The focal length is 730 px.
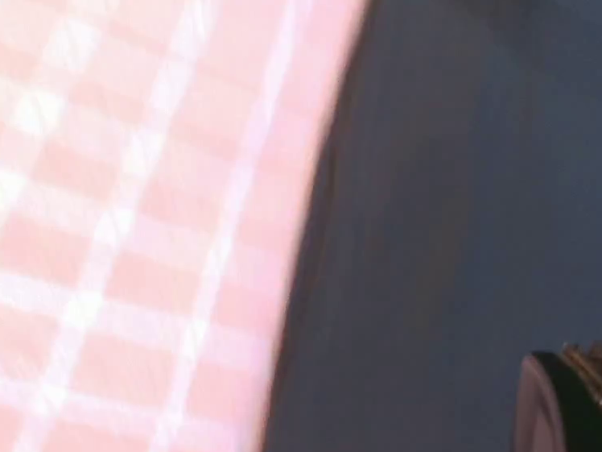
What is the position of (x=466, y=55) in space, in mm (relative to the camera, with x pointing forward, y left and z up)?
(433, -98, 101)

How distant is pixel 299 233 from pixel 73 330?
114 mm

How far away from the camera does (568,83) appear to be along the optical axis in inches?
18.49

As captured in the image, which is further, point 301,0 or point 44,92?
point 301,0

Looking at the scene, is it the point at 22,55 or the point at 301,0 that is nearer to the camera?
the point at 22,55

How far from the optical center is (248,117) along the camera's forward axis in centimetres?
35.5

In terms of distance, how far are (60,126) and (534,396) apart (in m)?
0.25

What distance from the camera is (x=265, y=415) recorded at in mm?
319

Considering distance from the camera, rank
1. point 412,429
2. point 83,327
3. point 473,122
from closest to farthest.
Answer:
point 83,327
point 412,429
point 473,122

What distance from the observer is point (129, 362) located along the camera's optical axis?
11.75 inches

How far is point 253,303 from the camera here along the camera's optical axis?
1.083ft

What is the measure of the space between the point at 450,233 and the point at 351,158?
0.227ft

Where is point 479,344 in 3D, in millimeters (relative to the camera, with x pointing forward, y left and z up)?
(382, -94, -62)

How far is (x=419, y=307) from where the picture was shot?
371 millimetres

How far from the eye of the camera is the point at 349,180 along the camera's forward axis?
371 millimetres

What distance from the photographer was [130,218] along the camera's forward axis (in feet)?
1.03

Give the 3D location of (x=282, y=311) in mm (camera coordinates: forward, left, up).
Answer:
(335, 9, -39)

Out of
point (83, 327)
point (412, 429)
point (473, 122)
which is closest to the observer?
point (83, 327)

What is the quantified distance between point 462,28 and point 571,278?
0.16 meters

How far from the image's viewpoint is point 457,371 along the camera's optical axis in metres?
0.37

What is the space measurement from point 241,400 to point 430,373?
10.3 cm

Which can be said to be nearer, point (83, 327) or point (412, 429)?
point (83, 327)
